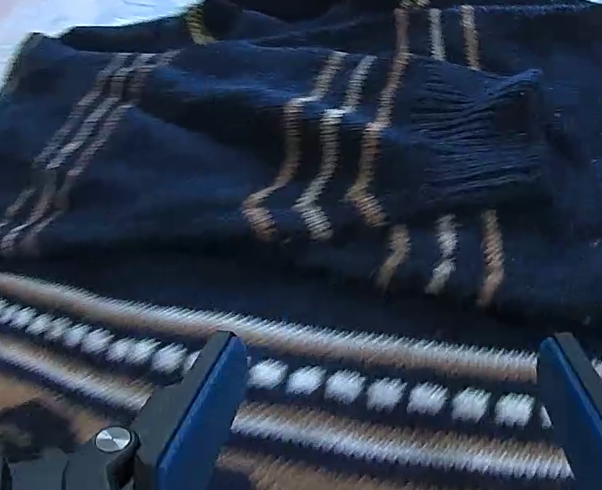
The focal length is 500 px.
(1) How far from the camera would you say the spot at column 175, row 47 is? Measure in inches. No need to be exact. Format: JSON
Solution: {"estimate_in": 11}
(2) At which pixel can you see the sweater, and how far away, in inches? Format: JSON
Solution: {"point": [351, 153], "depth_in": 8}
